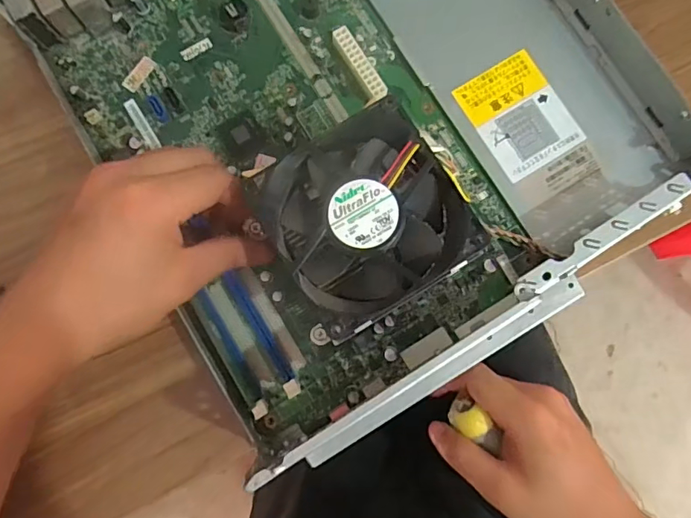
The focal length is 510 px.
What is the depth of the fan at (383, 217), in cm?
25.7
